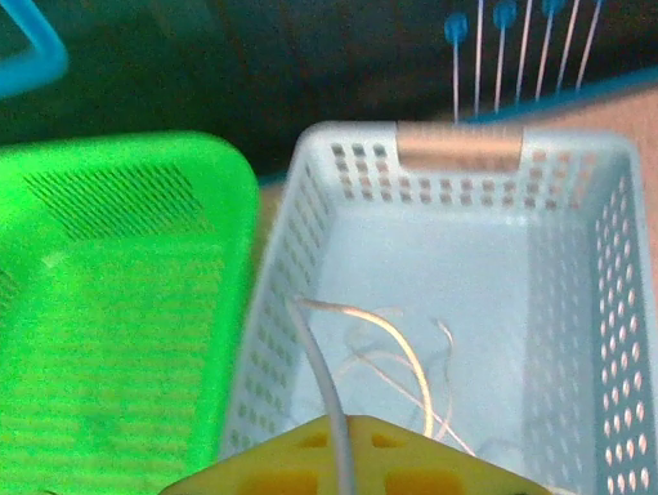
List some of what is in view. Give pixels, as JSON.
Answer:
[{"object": "white cable", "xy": [322, 379]}]

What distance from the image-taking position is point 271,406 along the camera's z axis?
307 millimetres

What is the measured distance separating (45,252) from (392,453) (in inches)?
17.18

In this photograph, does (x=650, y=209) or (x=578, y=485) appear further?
(x=650, y=209)

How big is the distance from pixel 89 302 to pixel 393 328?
0.814 feet

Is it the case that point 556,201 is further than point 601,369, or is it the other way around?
point 556,201

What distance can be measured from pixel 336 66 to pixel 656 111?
26.1 centimetres

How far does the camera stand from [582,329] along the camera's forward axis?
1.052ft

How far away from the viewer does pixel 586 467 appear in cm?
28.1

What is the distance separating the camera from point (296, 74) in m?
0.379

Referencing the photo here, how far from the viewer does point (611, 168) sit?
0.302 meters

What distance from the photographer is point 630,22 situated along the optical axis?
39.0 cm

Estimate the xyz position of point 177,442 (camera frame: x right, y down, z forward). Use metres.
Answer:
(-0.102, 0.132, 0.339)

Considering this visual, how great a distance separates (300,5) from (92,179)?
0.197 metres

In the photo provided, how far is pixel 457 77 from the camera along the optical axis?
40.8 centimetres

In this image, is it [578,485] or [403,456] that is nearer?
[403,456]

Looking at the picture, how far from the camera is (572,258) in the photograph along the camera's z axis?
1.132 feet

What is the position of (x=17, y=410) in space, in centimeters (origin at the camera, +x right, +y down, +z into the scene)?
(-23.1, 12.1, 37.5)
